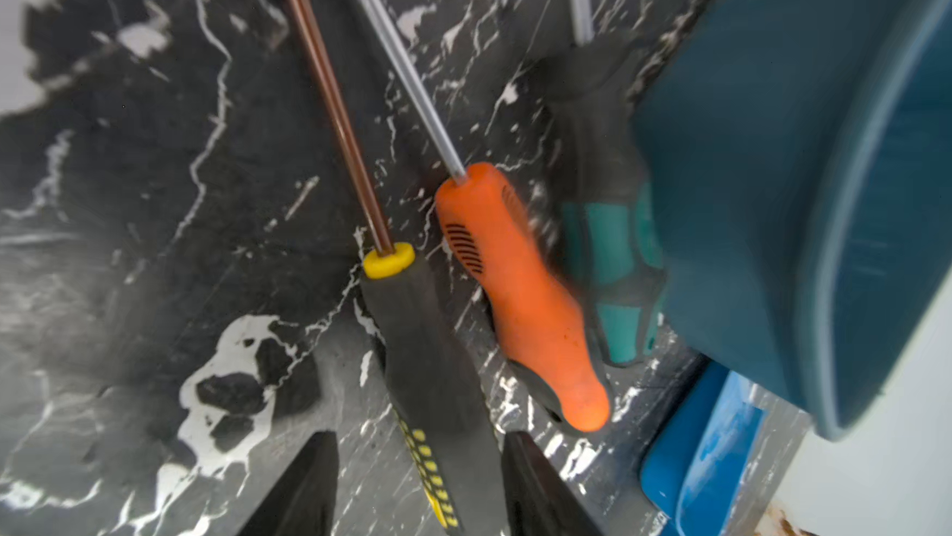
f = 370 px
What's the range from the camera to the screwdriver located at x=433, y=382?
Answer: approximately 4 inches
